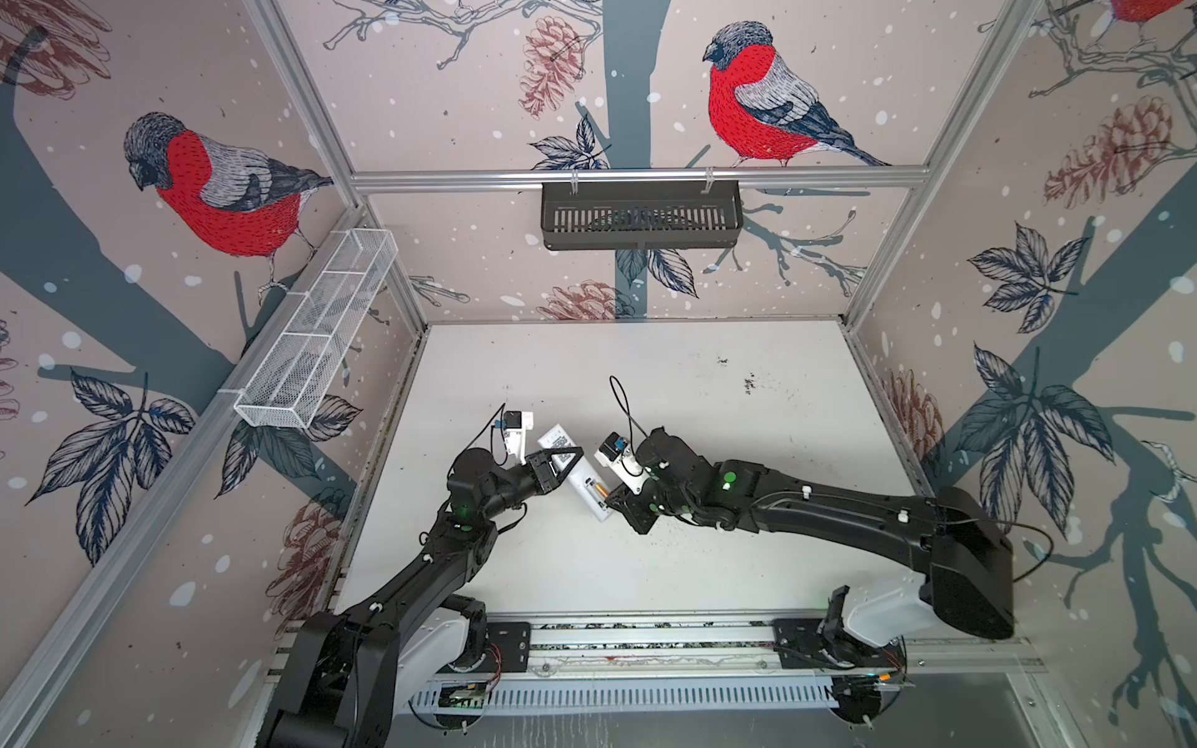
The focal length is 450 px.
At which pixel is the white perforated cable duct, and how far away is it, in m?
(635, 691), 0.712 m
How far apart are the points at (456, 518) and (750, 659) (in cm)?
52.5
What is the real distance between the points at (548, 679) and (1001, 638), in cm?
60.5
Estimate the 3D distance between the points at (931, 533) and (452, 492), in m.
0.571
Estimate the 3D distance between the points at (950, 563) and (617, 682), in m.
0.541
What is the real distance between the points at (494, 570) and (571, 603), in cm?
15.5
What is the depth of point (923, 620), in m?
0.516
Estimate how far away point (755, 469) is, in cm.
57.7
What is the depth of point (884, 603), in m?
0.555
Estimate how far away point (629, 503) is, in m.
0.672
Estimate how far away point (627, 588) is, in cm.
81.8
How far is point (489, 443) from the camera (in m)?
0.775
